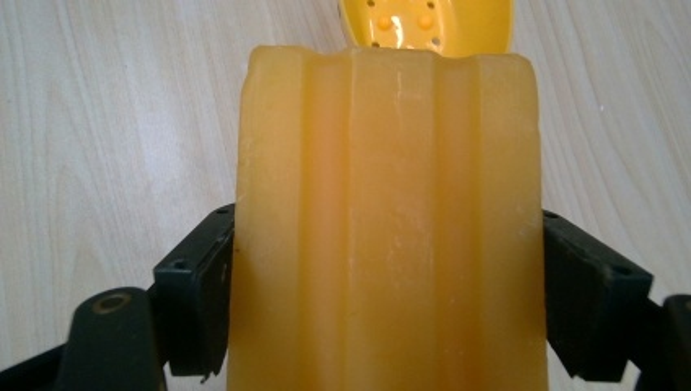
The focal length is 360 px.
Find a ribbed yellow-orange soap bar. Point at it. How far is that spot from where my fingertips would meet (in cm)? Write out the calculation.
Where the fingertips would meet: at (372, 215), depth ≈ 11.2 cm
Ribbed yellow-orange soap bar: at (387, 298), depth ≈ 7.1 cm
Ahead = object depth - fingertip depth = 7.1 - 11.2 = -4.1 cm
Right of the fingertips ≈ 0.0 cm
Down from the fingertips ≈ 1.4 cm
Straight-line distance = √(ahead² + right² + down²) = √((-4.1)² + 0.0² + 1.4²) = 4.3 cm
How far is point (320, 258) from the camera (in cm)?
7.3
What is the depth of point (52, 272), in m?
0.172
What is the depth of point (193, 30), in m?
0.197
